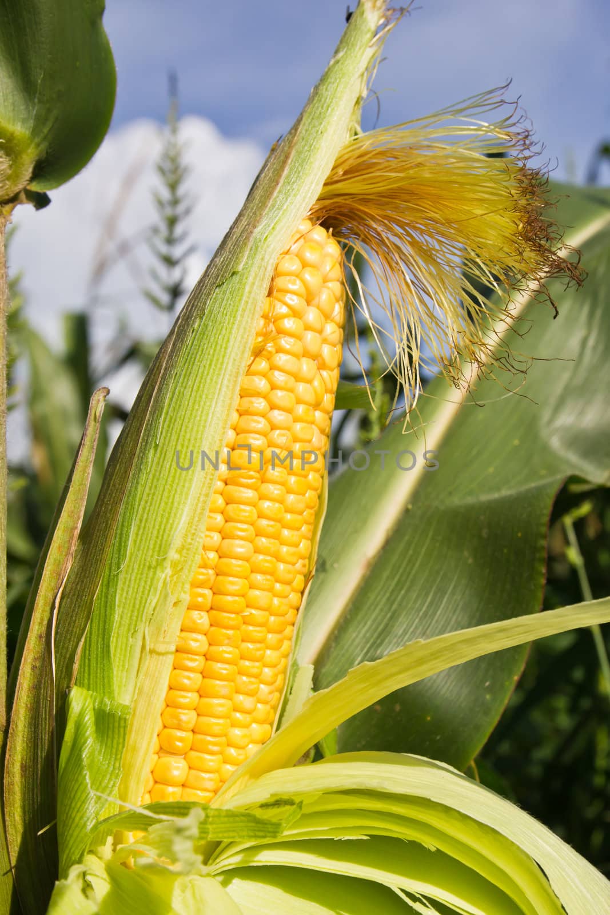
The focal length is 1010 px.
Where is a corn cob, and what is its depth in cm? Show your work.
Position in the image: (256, 530)
Edge pixels: (196, 796), (325, 233)
Apparent size = sqrt((325 - 196)^2 + (796 - 233)^2) = 578 px
Actual size: about 17.0 cm
Depth = focal length * actual size / apparent size = 1010 * 17.0 / 578 = 29.7 cm
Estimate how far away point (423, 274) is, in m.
0.34
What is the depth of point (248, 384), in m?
0.30
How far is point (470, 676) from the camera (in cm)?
39.4
